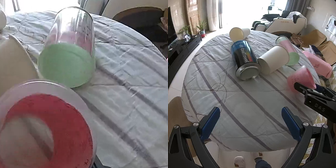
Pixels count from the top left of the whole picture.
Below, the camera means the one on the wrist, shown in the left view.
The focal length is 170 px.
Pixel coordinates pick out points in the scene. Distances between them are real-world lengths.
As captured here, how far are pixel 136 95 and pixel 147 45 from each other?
5.68 inches

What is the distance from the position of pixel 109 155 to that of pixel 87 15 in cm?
20.7

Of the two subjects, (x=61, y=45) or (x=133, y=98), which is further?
(x=133, y=98)

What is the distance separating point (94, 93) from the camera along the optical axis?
0.669ft

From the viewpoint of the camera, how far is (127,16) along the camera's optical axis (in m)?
1.58

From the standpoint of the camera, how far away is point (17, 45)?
0.520ft

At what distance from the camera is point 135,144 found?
0.16 m

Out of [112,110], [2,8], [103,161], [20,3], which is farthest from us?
[20,3]

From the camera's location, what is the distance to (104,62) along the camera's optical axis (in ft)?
0.82

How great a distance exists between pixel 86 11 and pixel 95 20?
0.11m

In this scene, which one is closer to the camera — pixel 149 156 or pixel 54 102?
pixel 54 102

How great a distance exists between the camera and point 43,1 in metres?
2.82

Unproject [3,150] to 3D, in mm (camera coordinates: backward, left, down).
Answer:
(-139, 75, 63)

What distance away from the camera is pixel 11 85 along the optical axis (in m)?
0.16

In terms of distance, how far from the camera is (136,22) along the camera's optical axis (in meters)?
1.65

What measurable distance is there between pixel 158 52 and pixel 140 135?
0.621 ft

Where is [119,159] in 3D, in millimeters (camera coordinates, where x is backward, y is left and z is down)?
(-144, -36, 68)
